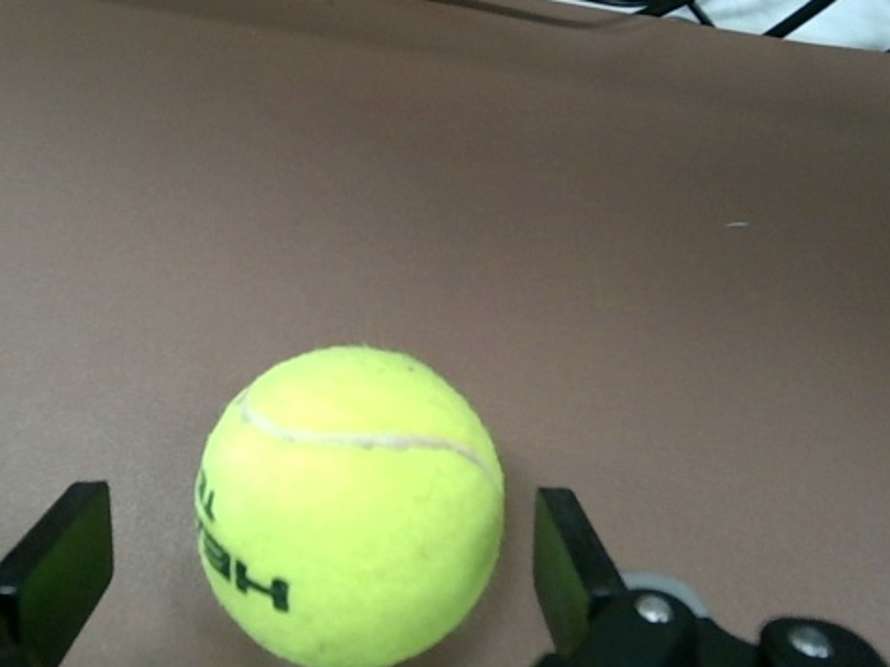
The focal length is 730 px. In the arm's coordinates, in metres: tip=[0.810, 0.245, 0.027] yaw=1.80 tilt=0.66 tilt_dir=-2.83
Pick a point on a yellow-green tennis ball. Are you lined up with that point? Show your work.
Yellow-green tennis ball: at (354, 482)
Spot straight below the gripper: (329, 505)
Gap right in the image ≈ 0.010 m
Gap up in the image ≈ -0.003 m
Image right, in the arm's axes = (cos(yaw), sin(yaw)) = (cos(1.80), sin(1.80)) = (-0.227, 0.974)
Image up, in the arm's axes = (-sin(yaw), cos(yaw)) = (-0.974, -0.227)
Move = gap right × image right + gap up × image up = 0.010 × (-0.227, 0.974) + (-0.003) × (-0.974, -0.227) = (0.001, 0.010) m
Target = tip + move = (0.810, 0.245) + (0.001, 0.010) = (0.811, 0.255) m
Length of the move = √(0.001² + 0.010²) = 0.010 m
Lined up (within 0.02 m)? 0.010 < 0.02, so yes
